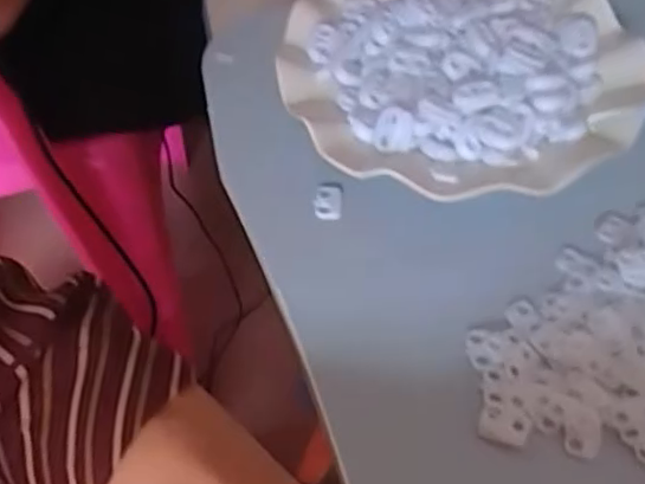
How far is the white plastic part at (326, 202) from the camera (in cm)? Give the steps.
Edge pixels: (327, 182), (327, 221)
Physical span: about 1.8 cm
Apparent span = 221 - 182 = 39 px
Focal length: about 760 px
Depth = focal length * physical span / apparent span = 760 * 1.8 / 39 = 35.1 cm
